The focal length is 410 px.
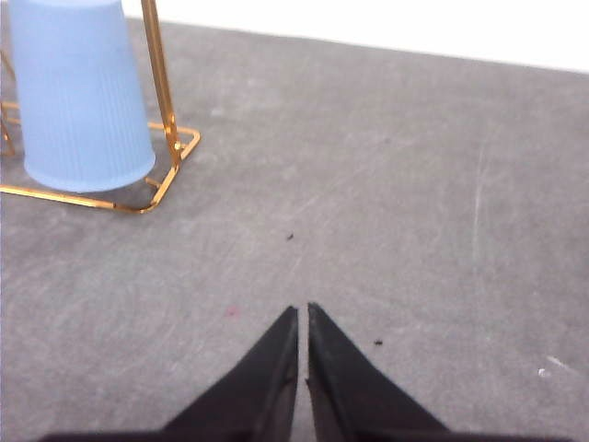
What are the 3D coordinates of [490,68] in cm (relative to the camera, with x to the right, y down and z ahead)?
(27.6, -22.2, 61.3)

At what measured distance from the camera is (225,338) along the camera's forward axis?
24.3 cm

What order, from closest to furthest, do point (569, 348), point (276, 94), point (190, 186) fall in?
point (569, 348), point (190, 186), point (276, 94)

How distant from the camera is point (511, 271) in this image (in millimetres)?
300

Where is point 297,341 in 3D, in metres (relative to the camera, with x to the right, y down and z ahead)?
(-0.001, 0.030, 0.101)

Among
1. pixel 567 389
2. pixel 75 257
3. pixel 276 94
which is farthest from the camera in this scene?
pixel 276 94

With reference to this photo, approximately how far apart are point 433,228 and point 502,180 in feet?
0.36

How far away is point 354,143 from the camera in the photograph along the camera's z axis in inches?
16.77

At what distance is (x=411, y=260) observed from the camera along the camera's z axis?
0.30 meters

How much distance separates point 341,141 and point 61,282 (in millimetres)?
280

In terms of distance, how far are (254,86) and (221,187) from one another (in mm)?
212

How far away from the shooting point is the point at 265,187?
1.175 feet

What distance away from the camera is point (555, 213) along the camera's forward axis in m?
0.36

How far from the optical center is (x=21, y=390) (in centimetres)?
21.1

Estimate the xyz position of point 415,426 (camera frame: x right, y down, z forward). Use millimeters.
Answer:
(18, 33, 66)

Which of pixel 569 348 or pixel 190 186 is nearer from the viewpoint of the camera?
pixel 569 348

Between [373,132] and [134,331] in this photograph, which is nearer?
[134,331]

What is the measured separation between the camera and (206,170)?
37.0 cm

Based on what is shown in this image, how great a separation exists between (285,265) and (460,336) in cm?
12.0

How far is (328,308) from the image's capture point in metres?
0.27

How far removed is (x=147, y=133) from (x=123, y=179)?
0.128 ft

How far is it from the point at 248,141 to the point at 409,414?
37.0 cm

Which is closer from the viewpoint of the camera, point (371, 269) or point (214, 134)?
point (371, 269)
